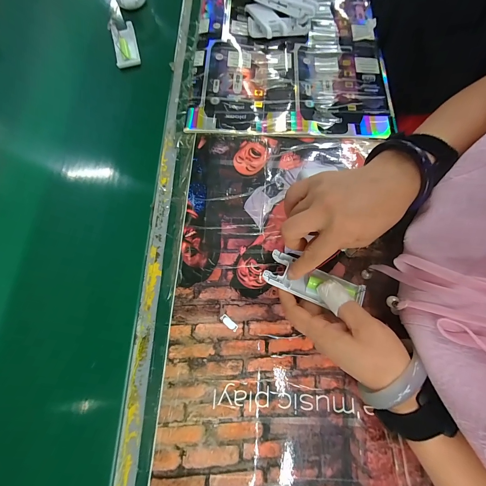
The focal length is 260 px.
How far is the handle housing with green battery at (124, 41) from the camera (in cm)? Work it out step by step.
Edges: (111, 19), (121, 69)
Real span ≈ 9.2 cm
Span in the image = √((121 − 111)² + (69 − 19)²) = 51 px
Distance from the camera = focal length × real span ÷ span in the image = 260 × 9.2 ÷ 51 = 46.9 cm
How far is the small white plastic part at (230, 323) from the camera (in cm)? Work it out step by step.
Edges: (221, 315), (236, 330)
Real span ≈ 2.5 cm
Span in the image = √((236 − 221)² + (330 − 315)²) = 21 px
Distance from the camera = focal length × real span ÷ span in the image = 260 × 2.5 ÷ 21 = 31.0 cm
